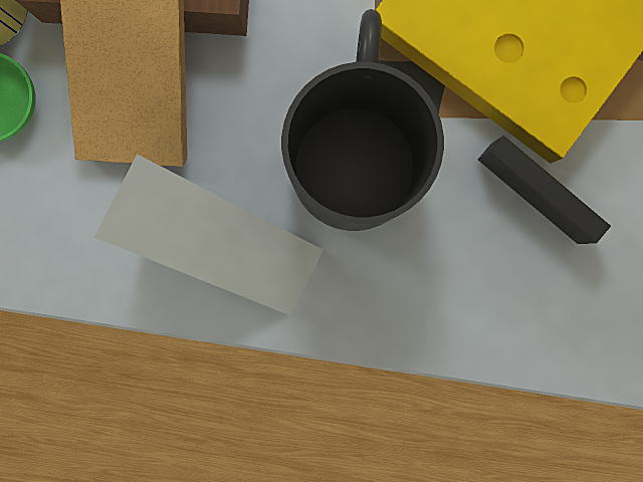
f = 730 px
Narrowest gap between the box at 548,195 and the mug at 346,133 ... 4 cm
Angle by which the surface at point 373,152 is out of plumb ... 90°
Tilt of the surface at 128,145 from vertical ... 63°
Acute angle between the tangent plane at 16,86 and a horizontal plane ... 0°
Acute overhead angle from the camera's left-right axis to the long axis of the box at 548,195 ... 40°
